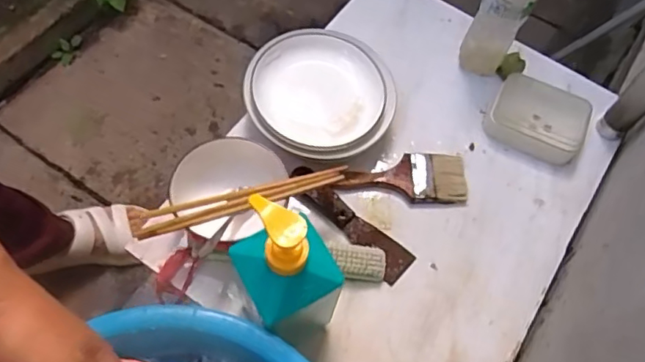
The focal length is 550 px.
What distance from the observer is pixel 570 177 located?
0.746m

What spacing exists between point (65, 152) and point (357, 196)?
0.721 metres

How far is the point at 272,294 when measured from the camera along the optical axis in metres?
0.466

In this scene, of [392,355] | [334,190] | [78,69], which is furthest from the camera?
[78,69]

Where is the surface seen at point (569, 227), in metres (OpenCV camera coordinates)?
(0.318, 0.060, 0.714)

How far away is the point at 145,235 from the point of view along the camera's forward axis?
0.592 meters

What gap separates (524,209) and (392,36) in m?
0.323

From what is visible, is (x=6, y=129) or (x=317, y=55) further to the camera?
(x=6, y=129)

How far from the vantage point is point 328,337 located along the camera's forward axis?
2.099ft

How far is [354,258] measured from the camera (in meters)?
0.656

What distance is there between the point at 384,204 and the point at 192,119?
0.641 m

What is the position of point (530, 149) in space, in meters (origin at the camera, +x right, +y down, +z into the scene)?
(0.288, -0.044, 0.761)

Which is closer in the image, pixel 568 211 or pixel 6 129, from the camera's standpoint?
pixel 568 211

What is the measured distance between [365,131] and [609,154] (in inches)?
13.98

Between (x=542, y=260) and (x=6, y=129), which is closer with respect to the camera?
(x=542, y=260)

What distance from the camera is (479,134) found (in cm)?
77.1

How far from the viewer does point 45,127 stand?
1176 mm

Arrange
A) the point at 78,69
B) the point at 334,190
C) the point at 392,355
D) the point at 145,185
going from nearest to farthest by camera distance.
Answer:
the point at 392,355, the point at 334,190, the point at 145,185, the point at 78,69

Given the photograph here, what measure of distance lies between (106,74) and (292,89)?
2.320ft

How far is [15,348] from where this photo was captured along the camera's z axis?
32.0cm

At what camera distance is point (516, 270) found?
0.680 m

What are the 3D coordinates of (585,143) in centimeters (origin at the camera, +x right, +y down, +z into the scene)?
(35.6, -5.0, 74.7)

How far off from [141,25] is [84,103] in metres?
0.251
